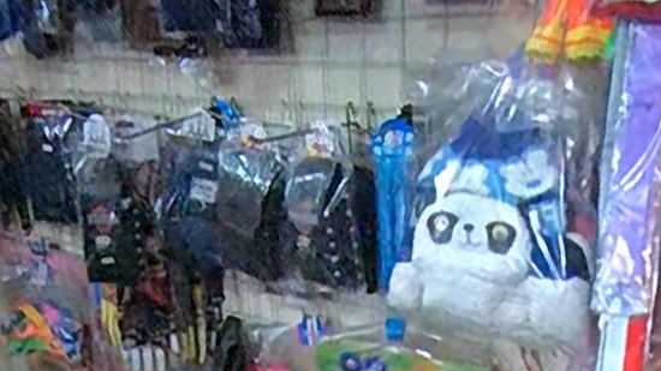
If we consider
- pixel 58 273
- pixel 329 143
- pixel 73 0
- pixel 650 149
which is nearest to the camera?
pixel 650 149

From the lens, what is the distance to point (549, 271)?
0.74 m

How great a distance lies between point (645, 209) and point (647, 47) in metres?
0.15

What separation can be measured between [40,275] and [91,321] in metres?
0.15

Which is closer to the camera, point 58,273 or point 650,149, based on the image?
point 650,149

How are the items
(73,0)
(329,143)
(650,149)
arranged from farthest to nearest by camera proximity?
1. (73,0)
2. (329,143)
3. (650,149)

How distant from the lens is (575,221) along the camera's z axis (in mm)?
760

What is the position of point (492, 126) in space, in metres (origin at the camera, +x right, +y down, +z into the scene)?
(0.167, -0.061, 0.796)

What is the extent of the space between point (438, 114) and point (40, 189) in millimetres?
838

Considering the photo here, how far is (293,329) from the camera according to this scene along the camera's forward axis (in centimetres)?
111.1

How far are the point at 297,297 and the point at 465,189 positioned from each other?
1.201 ft

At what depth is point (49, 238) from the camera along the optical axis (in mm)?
1384

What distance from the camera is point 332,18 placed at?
97.9 cm

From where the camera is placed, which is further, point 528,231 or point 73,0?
point 73,0

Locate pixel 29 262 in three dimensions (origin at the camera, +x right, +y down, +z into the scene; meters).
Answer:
(-0.574, 0.147, 1.462)

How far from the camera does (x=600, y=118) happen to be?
757 mm

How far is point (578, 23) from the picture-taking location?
2.491 ft

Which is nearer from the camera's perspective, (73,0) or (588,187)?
(588,187)

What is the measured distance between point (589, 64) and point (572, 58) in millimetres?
18

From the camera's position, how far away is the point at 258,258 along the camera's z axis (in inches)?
44.66

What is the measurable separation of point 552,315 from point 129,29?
2.630ft

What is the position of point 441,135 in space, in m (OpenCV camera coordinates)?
(0.125, -0.057, 0.866)

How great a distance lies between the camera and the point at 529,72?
798 millimetres
